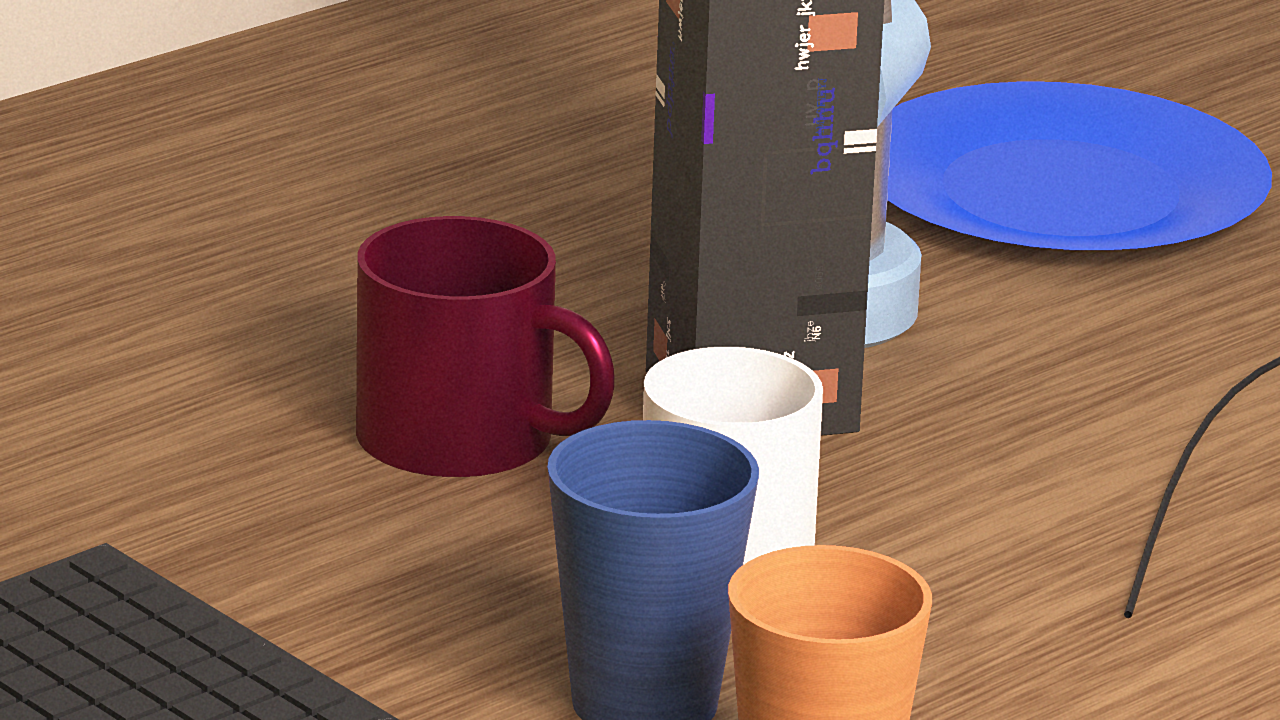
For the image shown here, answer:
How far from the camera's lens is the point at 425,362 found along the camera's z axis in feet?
6.658

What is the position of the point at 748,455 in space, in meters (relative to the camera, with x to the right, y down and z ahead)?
(0.040, 0.036, 1.856)

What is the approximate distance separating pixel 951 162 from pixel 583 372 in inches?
11.18

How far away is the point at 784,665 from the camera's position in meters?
1.743

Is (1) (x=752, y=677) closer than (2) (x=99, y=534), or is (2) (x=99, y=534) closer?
(1) (x=752, y=677)

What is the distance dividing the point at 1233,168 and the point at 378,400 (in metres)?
0.487

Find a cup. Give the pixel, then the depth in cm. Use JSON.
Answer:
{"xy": [649, 564], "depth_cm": 182.1}

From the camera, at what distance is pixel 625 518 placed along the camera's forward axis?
1.812m

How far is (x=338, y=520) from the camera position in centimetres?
201.4

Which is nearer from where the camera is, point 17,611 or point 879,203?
point 17,611

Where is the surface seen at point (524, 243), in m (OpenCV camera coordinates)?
(-0.048, -0.049, 2.078)

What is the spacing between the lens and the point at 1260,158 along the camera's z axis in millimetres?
2332

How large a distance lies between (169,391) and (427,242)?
129mm

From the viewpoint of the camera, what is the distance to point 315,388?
2120mm

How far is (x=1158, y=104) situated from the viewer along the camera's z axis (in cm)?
238.9

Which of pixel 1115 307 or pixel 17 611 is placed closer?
pixel 17 611

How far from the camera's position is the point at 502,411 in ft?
6.705

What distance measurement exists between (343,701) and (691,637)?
0.433 ft

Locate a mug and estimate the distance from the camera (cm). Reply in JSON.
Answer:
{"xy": [464, 348], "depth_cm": 202.5}
